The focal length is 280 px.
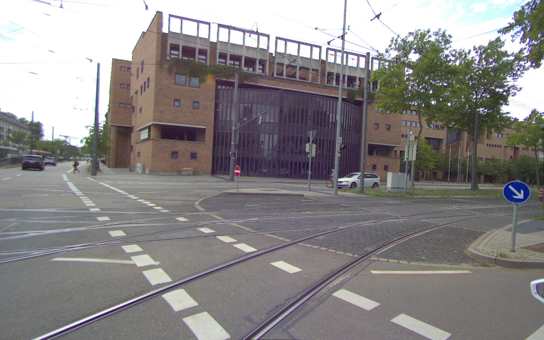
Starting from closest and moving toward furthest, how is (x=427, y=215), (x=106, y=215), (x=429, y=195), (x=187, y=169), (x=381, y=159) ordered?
(x=106, y=215), (x=427, y=215), (x=429, y=195), (x=187, y=169), (x=381, y=159)

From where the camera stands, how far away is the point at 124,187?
53.5ft

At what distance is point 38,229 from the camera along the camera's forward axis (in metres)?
5.97

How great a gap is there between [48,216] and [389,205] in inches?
499

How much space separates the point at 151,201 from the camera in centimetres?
1072

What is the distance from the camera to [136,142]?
44.0 m

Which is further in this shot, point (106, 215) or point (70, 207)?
point (70, 207)

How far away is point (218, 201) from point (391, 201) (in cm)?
920

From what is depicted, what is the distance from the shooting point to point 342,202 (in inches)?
530

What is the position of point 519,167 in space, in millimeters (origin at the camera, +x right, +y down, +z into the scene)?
(55860, -920, 63551)

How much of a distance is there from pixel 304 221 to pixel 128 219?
15.7 feet

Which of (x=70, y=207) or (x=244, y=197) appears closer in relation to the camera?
(x=70, y=207)

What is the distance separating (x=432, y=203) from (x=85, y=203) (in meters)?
16.0

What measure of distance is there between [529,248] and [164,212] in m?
9.15

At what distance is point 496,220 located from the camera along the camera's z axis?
9999 millimetres

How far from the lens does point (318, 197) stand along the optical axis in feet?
48.7

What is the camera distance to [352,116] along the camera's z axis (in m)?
44.3

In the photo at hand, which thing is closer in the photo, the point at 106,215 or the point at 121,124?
the point at 106,215

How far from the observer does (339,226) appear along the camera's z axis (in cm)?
774

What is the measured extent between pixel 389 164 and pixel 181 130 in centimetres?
3491

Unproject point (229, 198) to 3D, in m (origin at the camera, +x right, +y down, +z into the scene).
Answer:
(-2.06, 1.17, 12.90)

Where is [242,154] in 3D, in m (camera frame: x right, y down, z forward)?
(-4.69, -2.47, 41.21)

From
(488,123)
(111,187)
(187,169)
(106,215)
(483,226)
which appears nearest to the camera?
(106,215)
